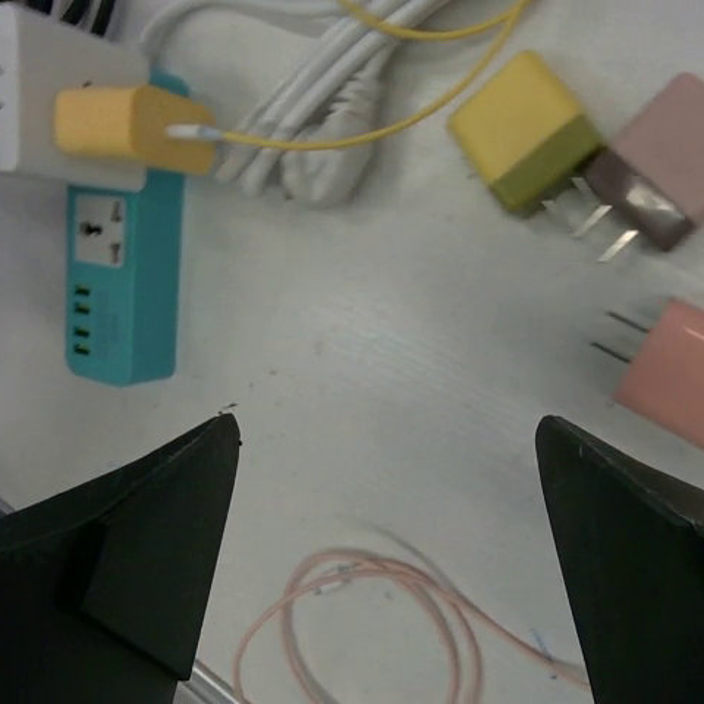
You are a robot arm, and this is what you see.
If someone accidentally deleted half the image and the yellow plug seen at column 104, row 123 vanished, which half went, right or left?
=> Left.
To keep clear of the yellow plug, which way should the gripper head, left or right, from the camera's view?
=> Right.
